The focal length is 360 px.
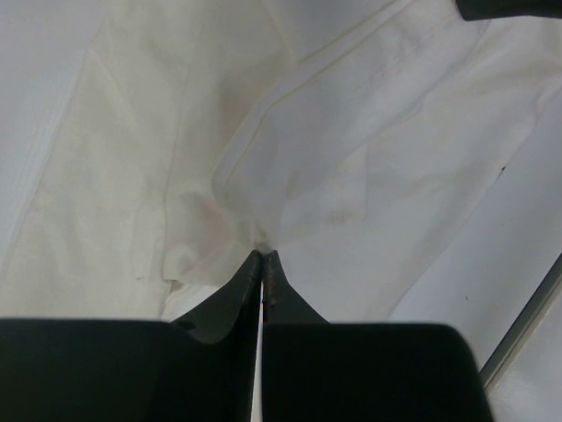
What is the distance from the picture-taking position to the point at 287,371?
0.03 meters

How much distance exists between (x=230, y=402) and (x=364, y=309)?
20.3 centimetres

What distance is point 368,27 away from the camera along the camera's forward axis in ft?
0.54

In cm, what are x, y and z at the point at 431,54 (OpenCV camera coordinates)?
(7.1, -7.5, 17.3)

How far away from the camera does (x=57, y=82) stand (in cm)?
18.0

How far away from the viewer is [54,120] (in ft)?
0.60

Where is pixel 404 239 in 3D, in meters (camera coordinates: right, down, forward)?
(0.082, 0.019, 0.240)

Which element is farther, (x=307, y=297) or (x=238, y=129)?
(x=307, y=297)

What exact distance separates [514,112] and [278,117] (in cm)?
15.7

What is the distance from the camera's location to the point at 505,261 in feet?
0.87

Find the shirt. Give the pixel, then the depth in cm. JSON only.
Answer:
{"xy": [352, 149], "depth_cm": 19.3}

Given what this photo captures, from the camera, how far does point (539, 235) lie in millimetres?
263

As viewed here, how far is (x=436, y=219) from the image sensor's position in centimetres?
23.9

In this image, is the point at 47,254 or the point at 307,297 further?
the point at 307,297

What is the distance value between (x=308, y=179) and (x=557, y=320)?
9.56 inches

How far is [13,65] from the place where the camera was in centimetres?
17.4

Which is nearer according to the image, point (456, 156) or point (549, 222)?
point (456, 156)

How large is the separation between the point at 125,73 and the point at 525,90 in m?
0.23
